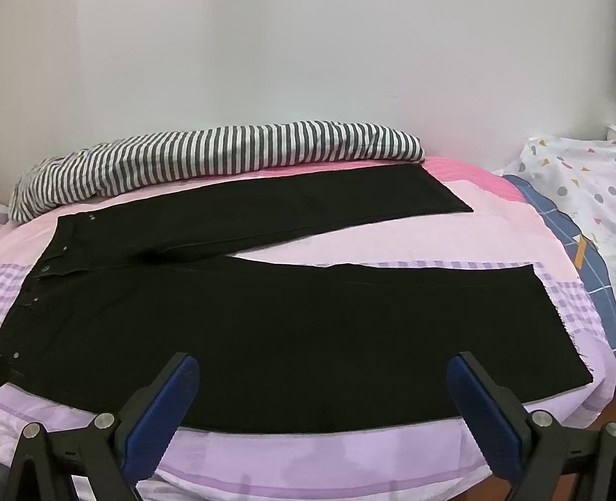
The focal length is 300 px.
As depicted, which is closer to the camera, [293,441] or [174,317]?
[293,441]

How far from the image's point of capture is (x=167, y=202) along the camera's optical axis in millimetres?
515

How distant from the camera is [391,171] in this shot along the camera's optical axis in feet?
1.967

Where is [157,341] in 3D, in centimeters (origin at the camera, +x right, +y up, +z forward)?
(-15.4, -9.1, 27.3)

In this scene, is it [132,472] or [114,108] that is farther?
[114,108]

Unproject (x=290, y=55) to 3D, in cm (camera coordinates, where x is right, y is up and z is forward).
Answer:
(-4.4, 45.2, 60.2)

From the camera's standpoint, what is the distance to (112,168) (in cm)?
54.1

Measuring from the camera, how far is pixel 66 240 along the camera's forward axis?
1.410ft

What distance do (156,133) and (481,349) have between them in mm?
815

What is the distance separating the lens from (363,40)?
22.81 inches

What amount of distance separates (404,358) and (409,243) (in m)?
0.189

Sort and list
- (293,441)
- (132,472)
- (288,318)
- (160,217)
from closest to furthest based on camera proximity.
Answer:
(132,472) → (293,441) → (288,318) → (160,217)

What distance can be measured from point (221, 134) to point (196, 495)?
2.031 feet

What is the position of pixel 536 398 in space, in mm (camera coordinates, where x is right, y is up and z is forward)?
(218, -139, 203)

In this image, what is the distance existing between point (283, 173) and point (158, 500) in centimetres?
56.9

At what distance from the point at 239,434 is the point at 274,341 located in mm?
96

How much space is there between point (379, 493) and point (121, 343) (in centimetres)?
28.6

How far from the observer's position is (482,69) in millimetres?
600

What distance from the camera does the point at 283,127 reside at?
606 mm

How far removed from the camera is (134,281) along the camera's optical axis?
345mm

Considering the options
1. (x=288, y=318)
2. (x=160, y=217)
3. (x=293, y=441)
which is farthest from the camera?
(x=160, y=217)

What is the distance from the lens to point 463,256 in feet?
1.246

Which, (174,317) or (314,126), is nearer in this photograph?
(174,317)
